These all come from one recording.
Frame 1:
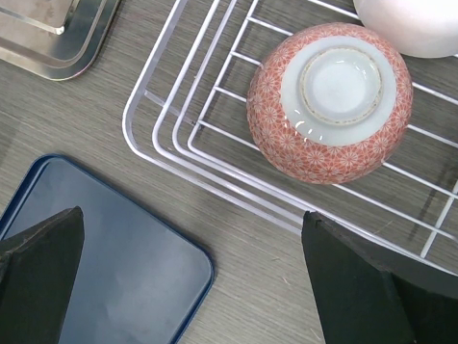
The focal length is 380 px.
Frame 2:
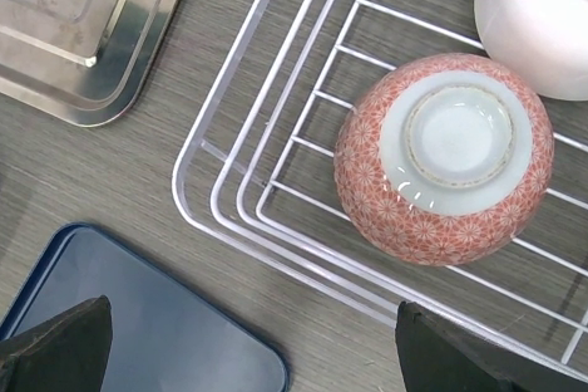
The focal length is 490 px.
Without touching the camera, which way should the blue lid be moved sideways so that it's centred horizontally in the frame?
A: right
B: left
A
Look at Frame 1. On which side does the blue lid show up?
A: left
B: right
A
